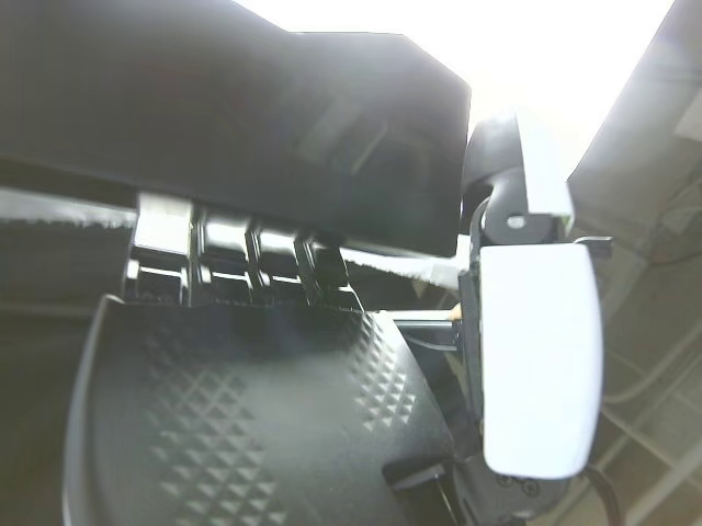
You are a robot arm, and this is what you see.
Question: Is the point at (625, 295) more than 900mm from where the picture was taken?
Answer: Yes.

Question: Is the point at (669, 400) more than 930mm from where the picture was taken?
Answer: Yes.

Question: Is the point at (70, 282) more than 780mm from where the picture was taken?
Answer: No.

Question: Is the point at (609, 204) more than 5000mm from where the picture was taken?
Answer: No.

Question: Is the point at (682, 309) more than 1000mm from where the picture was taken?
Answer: Yes.

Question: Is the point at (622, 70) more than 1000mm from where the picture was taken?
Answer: No.

